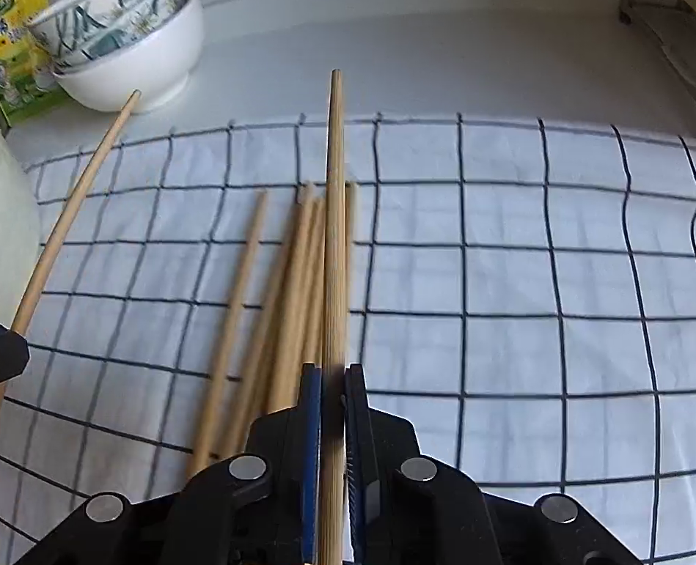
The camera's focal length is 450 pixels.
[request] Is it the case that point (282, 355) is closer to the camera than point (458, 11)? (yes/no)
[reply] yes
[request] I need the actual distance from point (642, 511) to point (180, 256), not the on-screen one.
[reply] 0.28 metres
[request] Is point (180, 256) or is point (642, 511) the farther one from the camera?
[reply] point (180, 256)
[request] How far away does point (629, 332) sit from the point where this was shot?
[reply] 0.19 metres
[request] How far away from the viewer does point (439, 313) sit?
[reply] 0.21 metres
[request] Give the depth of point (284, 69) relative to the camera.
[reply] 0.33 metres
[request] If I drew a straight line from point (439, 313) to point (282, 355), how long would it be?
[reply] 0.08 metres
